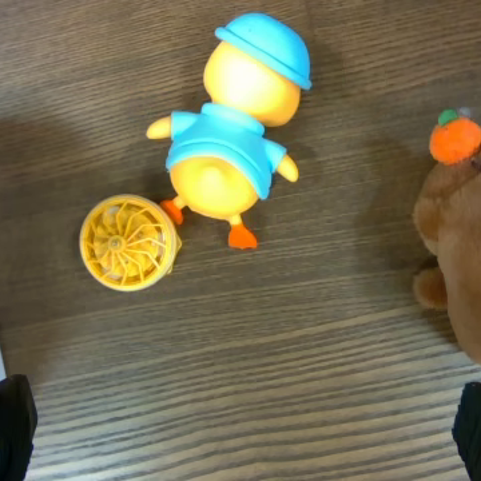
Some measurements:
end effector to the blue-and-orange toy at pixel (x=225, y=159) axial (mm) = 125
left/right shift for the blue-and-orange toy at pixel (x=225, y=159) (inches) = 0.5 left
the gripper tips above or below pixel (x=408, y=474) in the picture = above
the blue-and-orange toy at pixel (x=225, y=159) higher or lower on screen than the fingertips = higher
